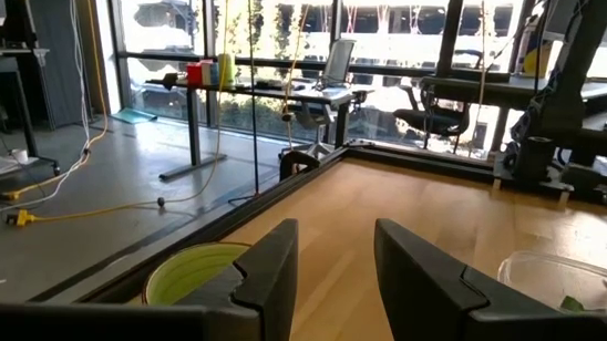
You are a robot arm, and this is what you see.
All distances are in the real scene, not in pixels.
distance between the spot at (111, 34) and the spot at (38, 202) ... 2.556 meters
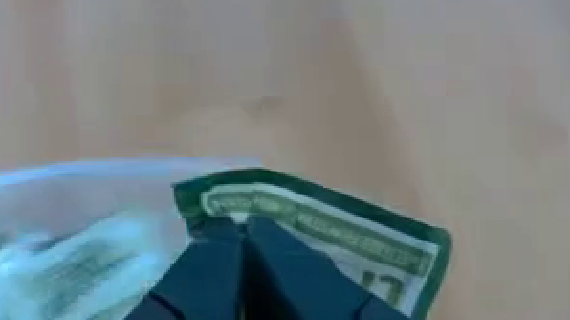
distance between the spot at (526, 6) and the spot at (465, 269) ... 0.145 meters
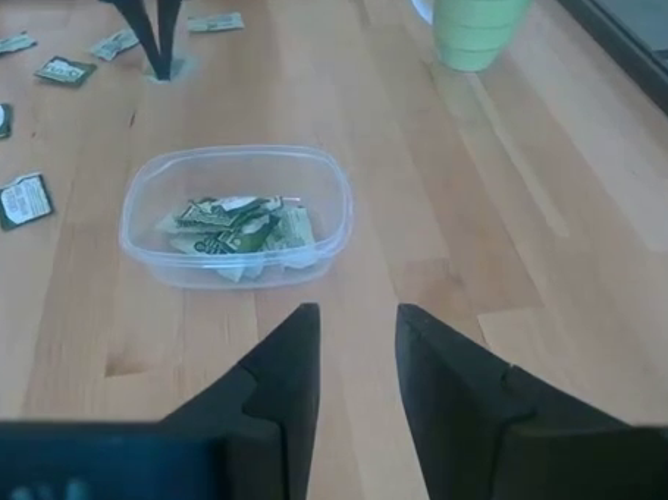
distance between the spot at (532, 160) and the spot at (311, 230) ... 0.201 meters
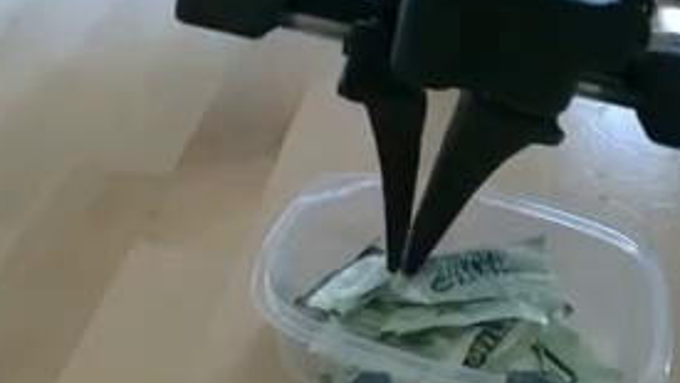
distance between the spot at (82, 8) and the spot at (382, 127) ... 0.332 meters
